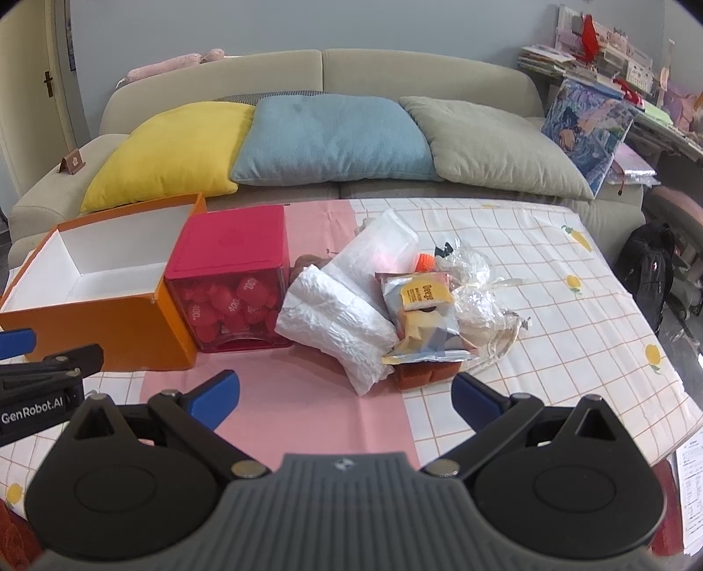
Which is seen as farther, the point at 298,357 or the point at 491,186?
the point at 491,186

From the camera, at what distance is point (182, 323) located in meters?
0.319

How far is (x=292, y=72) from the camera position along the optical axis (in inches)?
40.55

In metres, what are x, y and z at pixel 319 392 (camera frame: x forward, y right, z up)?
(0.329, -0.028, -0.098)

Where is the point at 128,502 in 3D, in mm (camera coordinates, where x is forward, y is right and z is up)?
(40, -38, -36)

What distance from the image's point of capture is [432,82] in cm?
107.8

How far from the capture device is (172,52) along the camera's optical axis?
100.1 centimetres

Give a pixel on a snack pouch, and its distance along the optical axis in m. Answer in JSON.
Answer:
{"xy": [418, 316], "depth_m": 0.292}

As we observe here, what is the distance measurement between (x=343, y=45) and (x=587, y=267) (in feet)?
4.175

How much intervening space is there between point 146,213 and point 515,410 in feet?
1.650

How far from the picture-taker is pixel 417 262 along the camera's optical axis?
1.337 ft

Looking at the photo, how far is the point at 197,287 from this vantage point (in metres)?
0.303

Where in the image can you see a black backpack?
[650, 268]

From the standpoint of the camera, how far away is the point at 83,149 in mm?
835

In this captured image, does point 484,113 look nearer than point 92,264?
No

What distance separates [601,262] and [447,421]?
0.503 m

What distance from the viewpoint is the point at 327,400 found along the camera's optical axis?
1.059ft

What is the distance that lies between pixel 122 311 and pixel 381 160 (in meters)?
0.532

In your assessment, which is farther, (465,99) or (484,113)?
(465,99)
